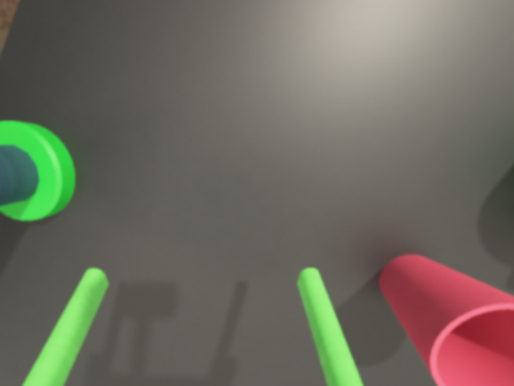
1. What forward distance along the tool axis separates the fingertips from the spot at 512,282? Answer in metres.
0.050 metres
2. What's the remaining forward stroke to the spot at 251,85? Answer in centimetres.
14.0 centimetres
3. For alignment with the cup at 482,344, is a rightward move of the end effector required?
Yes
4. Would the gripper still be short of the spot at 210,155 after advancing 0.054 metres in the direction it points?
Yes
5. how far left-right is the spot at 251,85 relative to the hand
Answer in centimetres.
Right: 3.4 centimetres
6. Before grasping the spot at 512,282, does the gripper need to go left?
No
